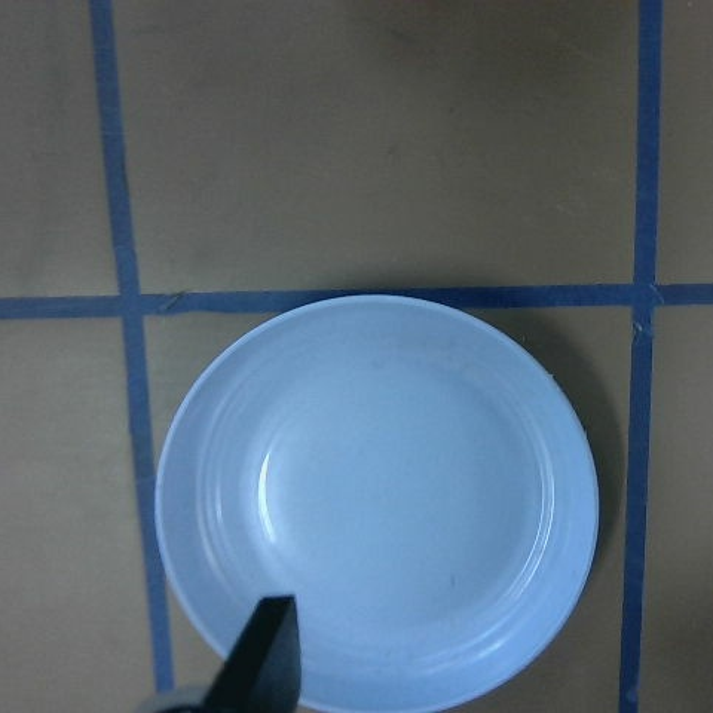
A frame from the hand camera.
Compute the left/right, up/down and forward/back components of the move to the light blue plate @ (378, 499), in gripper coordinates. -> 0.049 metres to the left, 0.026 metres down, 0.168 metres forward
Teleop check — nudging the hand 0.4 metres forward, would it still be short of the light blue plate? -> no
